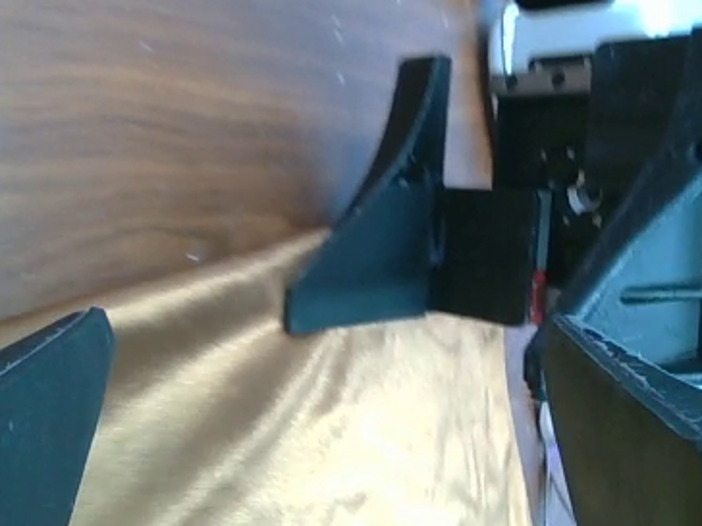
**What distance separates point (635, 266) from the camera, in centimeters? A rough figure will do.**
Roughly 19 cm.

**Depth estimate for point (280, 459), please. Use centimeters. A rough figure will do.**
Roughly 23 cm.

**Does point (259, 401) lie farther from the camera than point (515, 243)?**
No.

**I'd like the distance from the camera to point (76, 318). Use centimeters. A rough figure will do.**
Roughly 14 cm.

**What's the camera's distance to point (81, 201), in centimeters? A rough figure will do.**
Roughly 17 cm.

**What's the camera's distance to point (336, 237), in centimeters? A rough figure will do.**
Roughly 25 cm.

